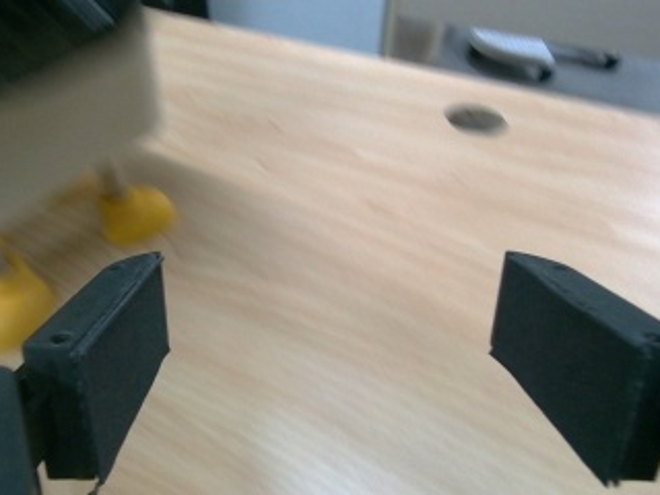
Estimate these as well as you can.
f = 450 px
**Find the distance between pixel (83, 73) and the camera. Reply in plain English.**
The estimated depth of pixel (83, 73) from the camera is 18.5 cm.

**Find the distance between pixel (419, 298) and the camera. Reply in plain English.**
The estimated depth of pixel (419, 298) from the camera is 24.9 cm.

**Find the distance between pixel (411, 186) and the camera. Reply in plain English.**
The estimated depth of pixel (411, 186) from the camera is 32.3 cm.

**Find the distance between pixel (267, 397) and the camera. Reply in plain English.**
The estimated depth of pixel (267, 397) from the camera is 20.3 cm.

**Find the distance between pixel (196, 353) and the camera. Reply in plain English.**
The estimated depth of pixel (196, 353) from the camera is 21.6 cm.

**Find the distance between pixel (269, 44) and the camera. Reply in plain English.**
The estimated depth of pixel (269, 44) from the camera is 51.4 cm.

